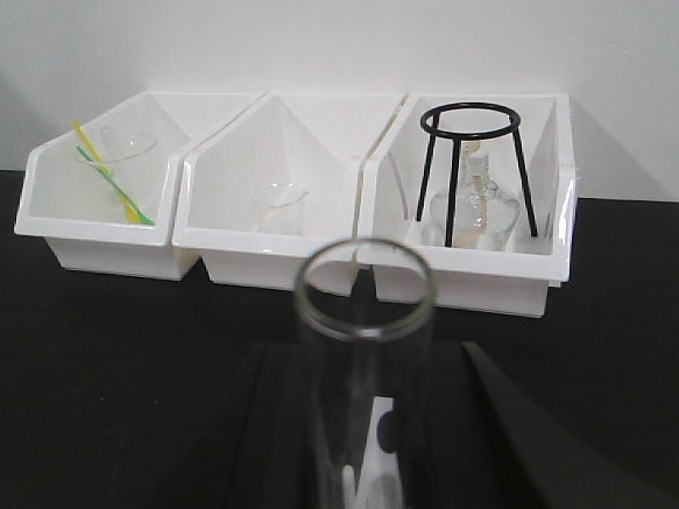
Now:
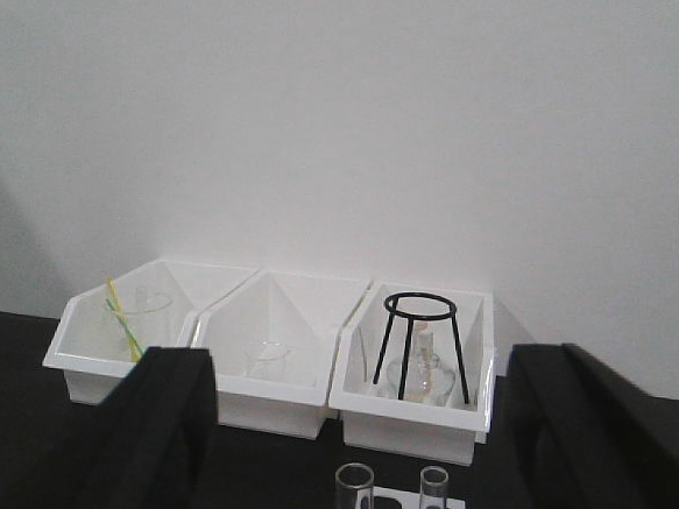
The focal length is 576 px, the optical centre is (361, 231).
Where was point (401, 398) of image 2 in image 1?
[448, 243]
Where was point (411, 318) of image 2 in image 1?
[457, 138]
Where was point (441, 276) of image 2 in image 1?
[498, 77]
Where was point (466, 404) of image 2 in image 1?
[534, 238]
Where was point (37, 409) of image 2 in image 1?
[26, 281]
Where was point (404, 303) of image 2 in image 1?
[448, 118]
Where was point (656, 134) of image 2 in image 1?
out of view
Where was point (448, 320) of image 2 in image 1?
[509, 136]
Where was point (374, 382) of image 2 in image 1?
[417, 219]
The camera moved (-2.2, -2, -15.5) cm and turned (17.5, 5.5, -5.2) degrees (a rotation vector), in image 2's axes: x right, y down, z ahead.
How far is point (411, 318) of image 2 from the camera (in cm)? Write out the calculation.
In image 1: (457, 138)
Lens distortion: small
Without the rotation = (457, 138) rotated by (-17.5, -5.5, 5.2) degrees = (400, 322)
Shift in x = 400 - 411 = -11 px
Pixels from centre = 400 - 361 = 39 px
Depth = (focal length · move right - pixels from centre · move ahead) / shift = (576 · (-2.2) - 39 · (-15.5)) / (-11) = (-1267.2 - (-604.5)) / (-11) = -662.7 / (-11) = 60.2 cm
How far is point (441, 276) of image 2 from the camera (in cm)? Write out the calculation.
In image 1: (498, 77)
Lens distortion: small
Without the rotation = (498, 77) rotated by (-17.5, -5.5, 5.2) degrees = (442, 267)
Shift in y = 267 - 276 = -9 px, too small to triangulate
Estimated depth ≈ 75.8 cm
